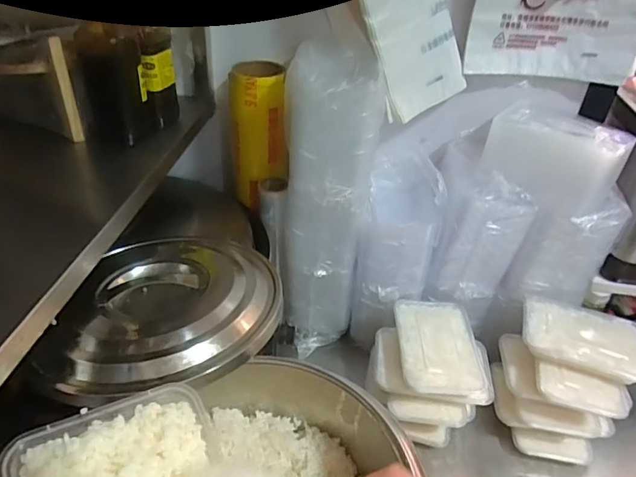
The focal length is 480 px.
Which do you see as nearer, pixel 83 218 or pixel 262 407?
pixel 262 407

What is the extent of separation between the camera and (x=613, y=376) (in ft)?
2.13

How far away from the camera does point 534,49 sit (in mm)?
709

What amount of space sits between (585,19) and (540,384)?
0.52 meters

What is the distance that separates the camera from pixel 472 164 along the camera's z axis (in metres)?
0.74

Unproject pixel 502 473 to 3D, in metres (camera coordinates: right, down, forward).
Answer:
(0.280, 0.356, 0.726)

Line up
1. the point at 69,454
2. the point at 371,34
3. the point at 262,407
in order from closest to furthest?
the point at 69,454, the point at 262,407, the point at 371,34

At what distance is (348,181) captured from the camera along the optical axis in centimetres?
67.7

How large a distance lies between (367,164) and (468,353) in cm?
31.5

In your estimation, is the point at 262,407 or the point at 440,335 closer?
the point at 262,407

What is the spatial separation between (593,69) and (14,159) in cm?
84.2

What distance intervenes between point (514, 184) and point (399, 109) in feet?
0.64

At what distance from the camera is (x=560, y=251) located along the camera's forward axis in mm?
703

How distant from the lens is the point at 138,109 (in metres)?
0.65

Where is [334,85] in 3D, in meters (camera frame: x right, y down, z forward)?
(0.020, -0.186, 0.583)

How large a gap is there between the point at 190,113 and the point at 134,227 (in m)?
0.23

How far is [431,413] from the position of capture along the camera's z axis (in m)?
0.69

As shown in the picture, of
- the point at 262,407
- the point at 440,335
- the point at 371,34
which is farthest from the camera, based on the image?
the point at 440,335

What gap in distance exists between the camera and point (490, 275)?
76.8 centimetres

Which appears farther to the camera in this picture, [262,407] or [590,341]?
[590,341]

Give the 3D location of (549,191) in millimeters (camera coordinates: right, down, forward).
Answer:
(322, -65, 665)

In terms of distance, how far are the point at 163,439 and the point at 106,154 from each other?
477 mm

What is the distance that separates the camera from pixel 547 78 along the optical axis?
0.75 meters
